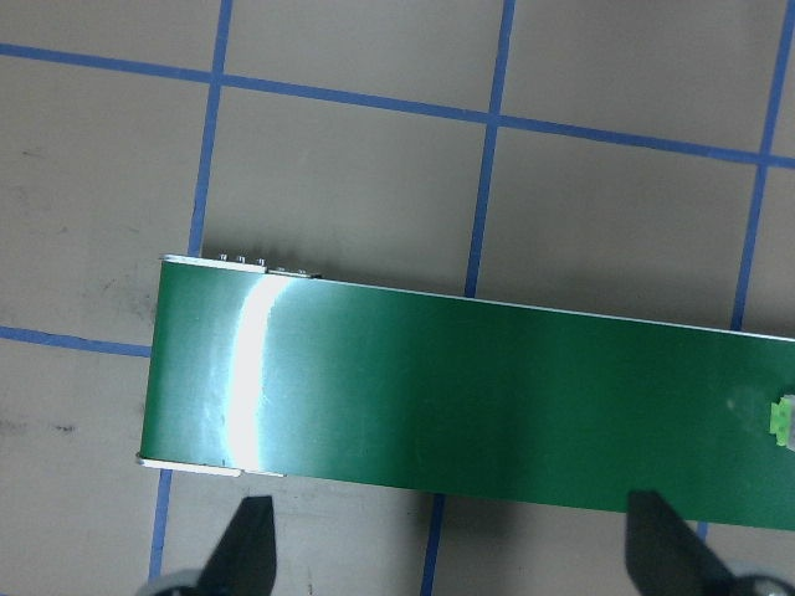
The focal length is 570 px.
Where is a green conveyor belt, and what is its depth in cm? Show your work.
Pixel: (282, 375)
Endpoints: (152, 358), (768, 427)
Size in pixels = sqrt((768 - 152)^2 + (427 - 358)^2) = 620 px
Real size: about 47.6 cm
Depth = focal length * real size / size in pixels = 570 * 47.6 / 620 = 43.8 cm
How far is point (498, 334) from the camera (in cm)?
43.8
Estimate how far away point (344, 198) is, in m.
0.50
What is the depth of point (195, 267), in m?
0.43
